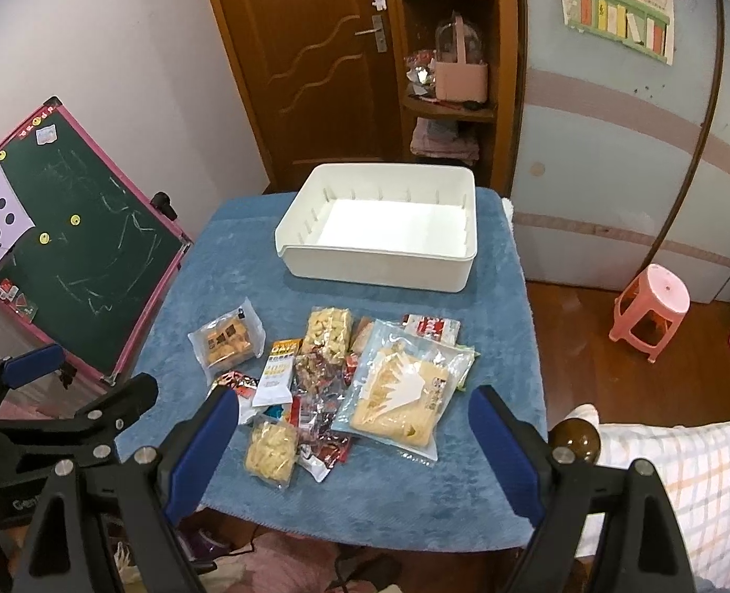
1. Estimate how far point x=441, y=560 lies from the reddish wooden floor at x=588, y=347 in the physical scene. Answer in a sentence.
The distance of the reddish wooden floor at x=588, y=347 from point x=441, y=560 is about 96.9 cm.
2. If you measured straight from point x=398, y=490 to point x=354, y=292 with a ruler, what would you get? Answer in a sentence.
The real-world distance between point x=398, y=490 and point x=354, y=292 is approximately 30.5 cm.
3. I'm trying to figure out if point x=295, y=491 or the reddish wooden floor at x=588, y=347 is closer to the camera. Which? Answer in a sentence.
The nearer to the camera, of point x=295, y=491 and the reddish wooden floor at x=588, y=347, is point x=295, y=491.
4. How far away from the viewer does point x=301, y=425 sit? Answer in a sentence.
The distance between the lens and point x=301, y=425 is 37.7 cm.
